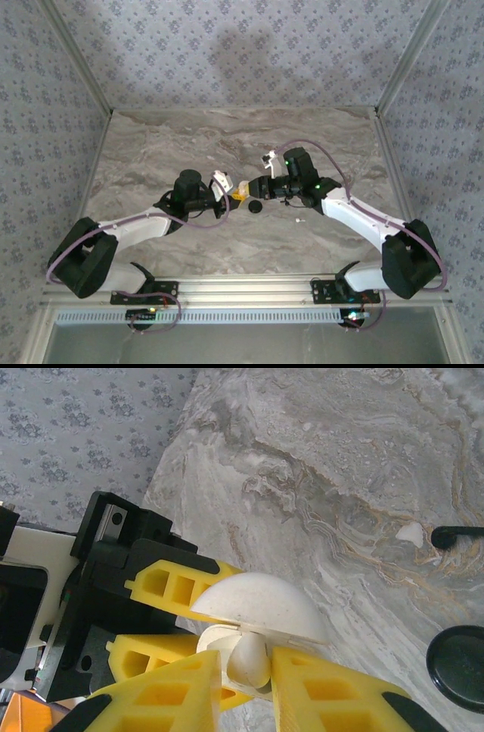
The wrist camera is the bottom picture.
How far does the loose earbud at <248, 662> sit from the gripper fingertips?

7 millimetres

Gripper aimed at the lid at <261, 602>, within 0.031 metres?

Yep

